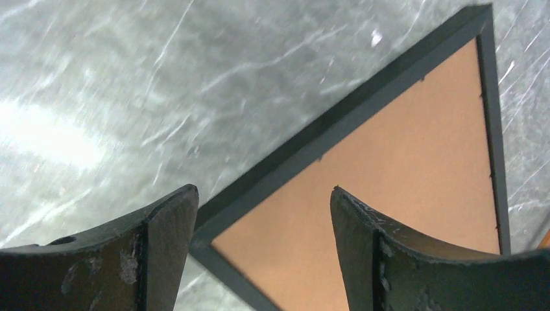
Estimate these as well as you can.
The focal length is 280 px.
Looking at point (x=111, y=229) and point (x=149, y=65), the one further back is point (x=149, y=65).
As the crow flies, point (x=171, y=142) to point (x=111, y=229) is 13.3 centimeters.
The camera is separated from point (x=488, y=282) by 4.4 centimeters.
Point (x=296, y=264) lies at roughly 28.5 centimeters from the camera.
A straight line from point (x=411, y=297) to point (x=296, y=264) would be 23.5 centimeters long.
Measured point to point, point (x=219, y=241) and point (x=149, y=65) are 14.7 centimeters apart.
